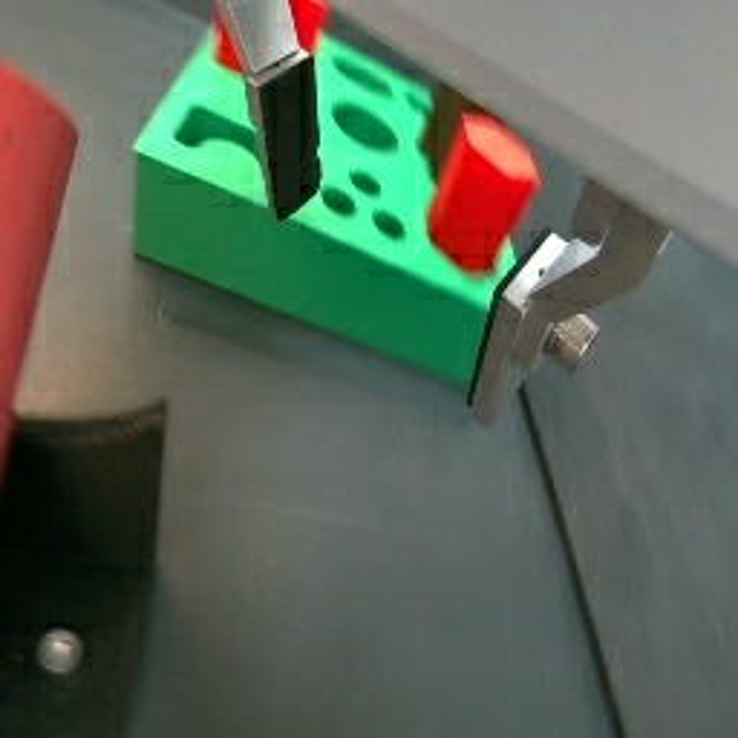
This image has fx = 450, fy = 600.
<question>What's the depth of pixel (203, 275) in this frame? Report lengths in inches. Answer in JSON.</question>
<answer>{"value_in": 10.1}</answer>
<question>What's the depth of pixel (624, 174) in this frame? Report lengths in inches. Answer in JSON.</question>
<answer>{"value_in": 2.6}</answer>
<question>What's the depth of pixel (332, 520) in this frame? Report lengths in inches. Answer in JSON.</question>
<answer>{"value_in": 8.3}</answer>
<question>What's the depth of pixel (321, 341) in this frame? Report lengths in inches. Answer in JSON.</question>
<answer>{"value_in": 10.6}</answer>
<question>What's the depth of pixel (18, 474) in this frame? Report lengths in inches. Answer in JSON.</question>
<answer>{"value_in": 5.1}</answer>
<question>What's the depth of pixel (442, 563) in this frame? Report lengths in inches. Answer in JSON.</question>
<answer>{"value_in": 8.7}</answer>
